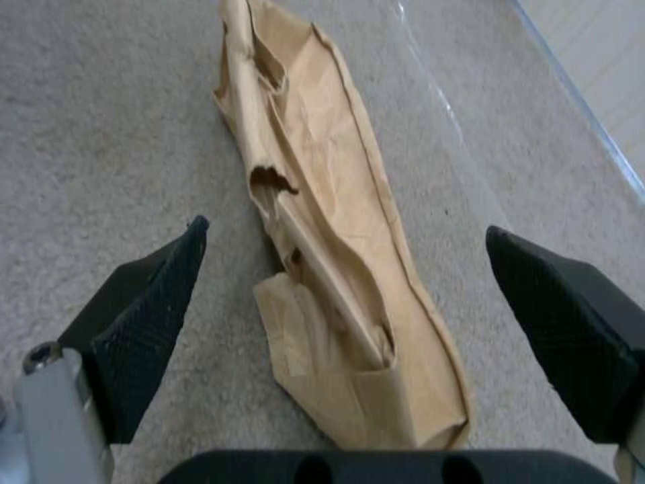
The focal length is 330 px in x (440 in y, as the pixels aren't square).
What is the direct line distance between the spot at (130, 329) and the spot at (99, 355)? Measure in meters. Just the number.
0.010
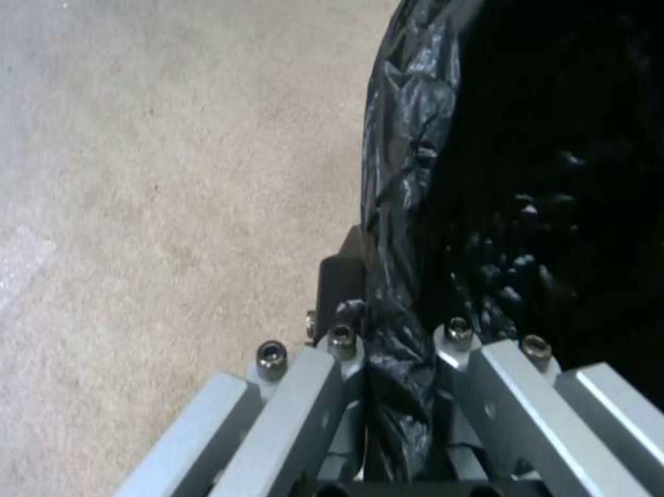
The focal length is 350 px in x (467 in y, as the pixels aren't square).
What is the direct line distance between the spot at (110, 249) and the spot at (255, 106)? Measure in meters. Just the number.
0.196
